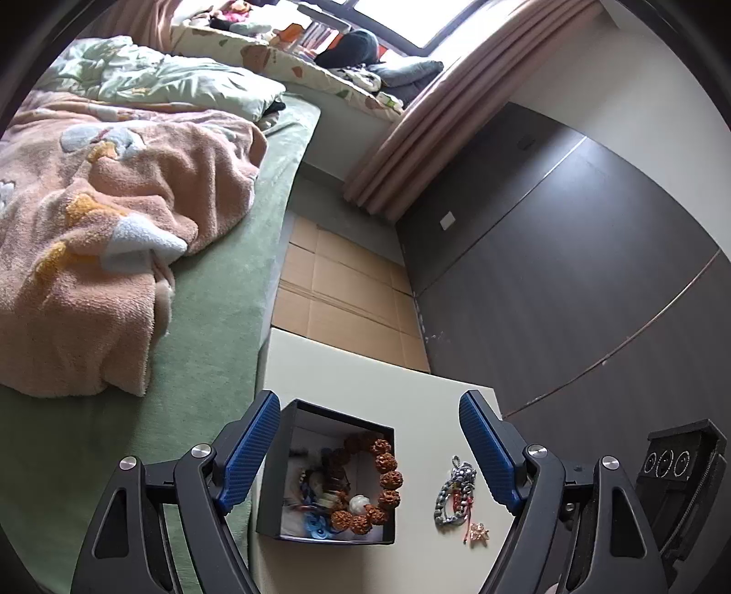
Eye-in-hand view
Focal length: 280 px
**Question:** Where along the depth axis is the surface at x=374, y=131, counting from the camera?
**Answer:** 136.2 cm, roughly.

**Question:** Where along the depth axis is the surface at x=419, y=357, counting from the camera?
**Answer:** 118.7 cm, roughly.

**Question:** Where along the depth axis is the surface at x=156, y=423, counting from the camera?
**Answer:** 17.6 cm, roughly.

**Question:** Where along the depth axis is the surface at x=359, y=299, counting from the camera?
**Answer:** 118.2 cm, roughly.

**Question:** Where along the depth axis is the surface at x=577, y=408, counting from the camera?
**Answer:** 60.5 cm, roughly.

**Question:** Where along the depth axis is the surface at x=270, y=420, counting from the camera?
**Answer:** 10.2 cm, roughly.

